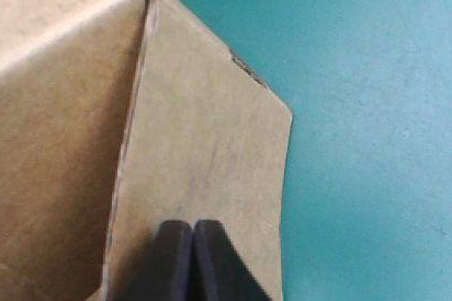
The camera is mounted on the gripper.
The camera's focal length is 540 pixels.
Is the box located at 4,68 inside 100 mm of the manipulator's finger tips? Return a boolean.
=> true
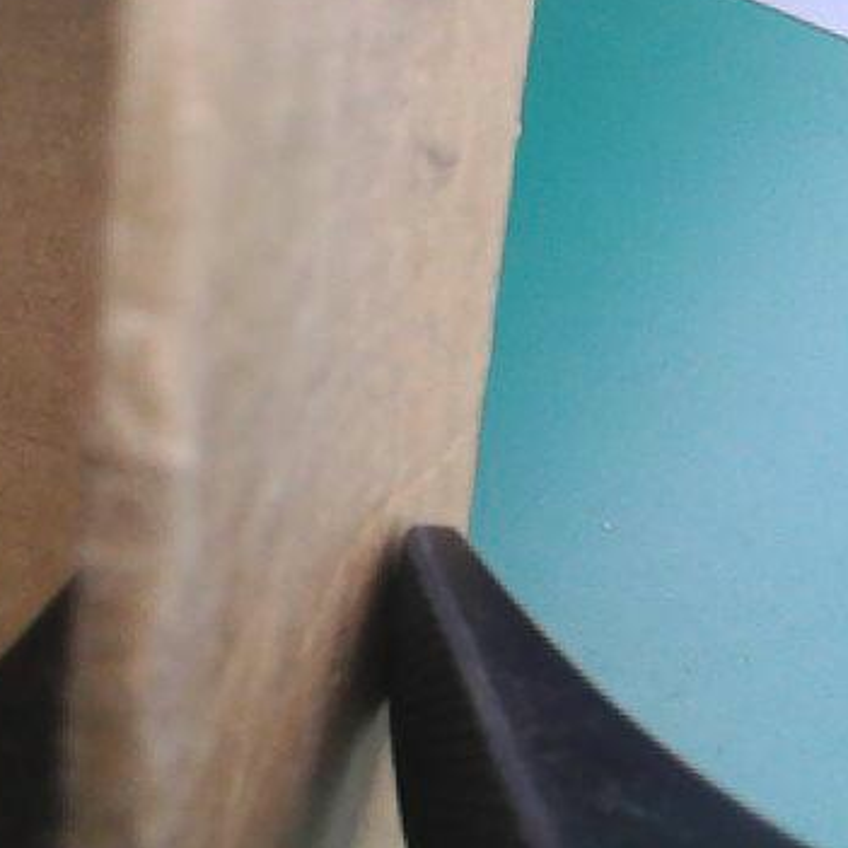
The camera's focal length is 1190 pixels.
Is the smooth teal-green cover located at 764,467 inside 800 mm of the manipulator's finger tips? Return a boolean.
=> true
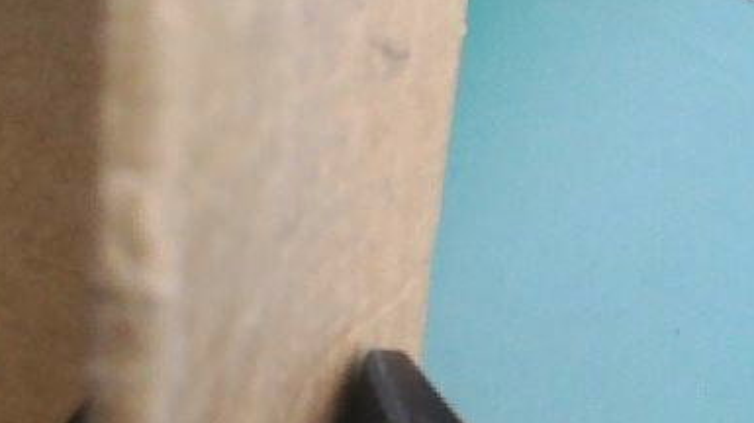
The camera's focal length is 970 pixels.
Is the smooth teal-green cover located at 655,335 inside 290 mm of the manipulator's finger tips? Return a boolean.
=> false
